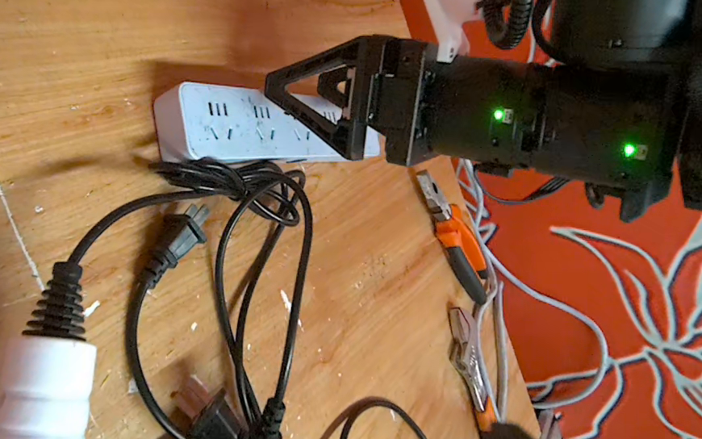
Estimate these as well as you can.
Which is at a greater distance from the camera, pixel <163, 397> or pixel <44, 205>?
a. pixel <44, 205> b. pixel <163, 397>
b. pixel <163, 397>
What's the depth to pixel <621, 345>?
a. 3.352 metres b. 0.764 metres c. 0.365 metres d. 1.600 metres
b. 0.764 metres
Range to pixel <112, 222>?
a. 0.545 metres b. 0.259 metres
b. 0.259 metres
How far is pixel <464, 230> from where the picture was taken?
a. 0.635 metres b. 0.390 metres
a. 0.635 metres
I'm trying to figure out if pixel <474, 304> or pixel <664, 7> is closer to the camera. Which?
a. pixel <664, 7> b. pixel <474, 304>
a. pixel <664, 7>
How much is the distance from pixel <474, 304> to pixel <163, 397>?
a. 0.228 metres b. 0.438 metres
b. 0.438 metres
